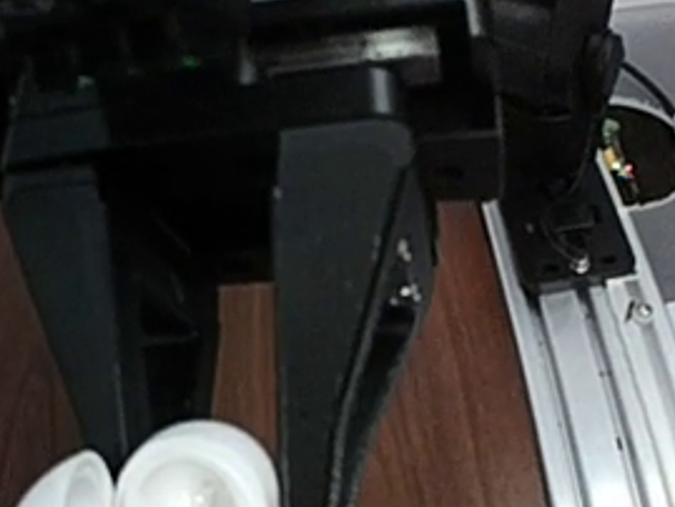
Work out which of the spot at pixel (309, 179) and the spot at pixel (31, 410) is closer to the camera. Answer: spot at pixel (309, 179)
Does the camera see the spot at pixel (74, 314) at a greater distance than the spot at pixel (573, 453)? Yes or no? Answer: no
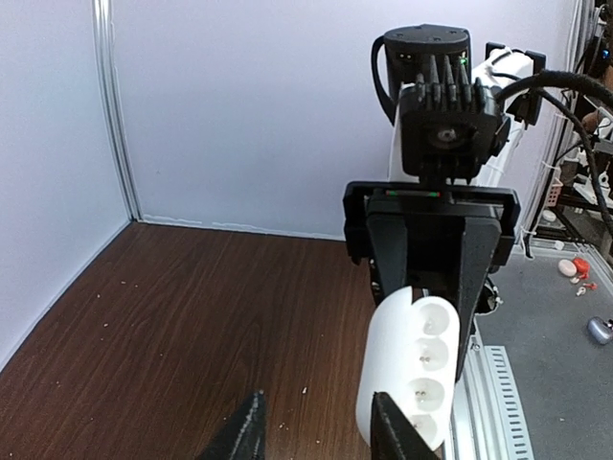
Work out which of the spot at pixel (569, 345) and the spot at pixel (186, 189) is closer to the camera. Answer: spot at pixel (569, 345)
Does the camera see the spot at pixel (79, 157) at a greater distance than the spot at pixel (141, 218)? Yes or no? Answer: no
